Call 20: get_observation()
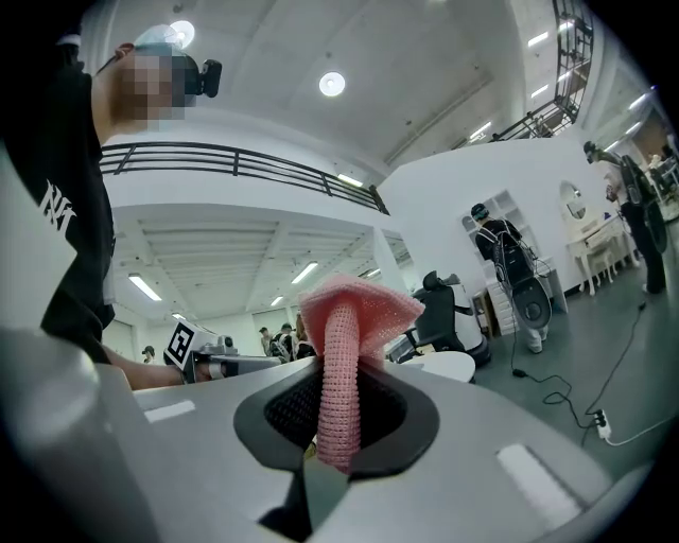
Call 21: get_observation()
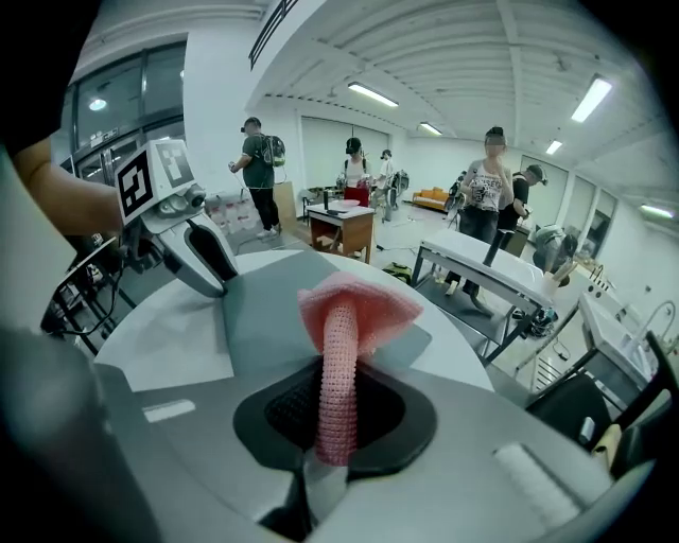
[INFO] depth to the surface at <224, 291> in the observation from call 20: 389 cm.
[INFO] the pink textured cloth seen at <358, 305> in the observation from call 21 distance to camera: 10 cm.
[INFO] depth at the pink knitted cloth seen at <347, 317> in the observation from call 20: 9 cm.
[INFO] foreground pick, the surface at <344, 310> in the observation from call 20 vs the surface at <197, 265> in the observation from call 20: The surface at <344, 310> in the observation from call 20.
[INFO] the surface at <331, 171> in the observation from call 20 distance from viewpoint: 346 cm.
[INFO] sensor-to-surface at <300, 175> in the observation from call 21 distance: 351 cm.
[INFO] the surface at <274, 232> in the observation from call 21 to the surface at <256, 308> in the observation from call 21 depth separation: 235 cm.
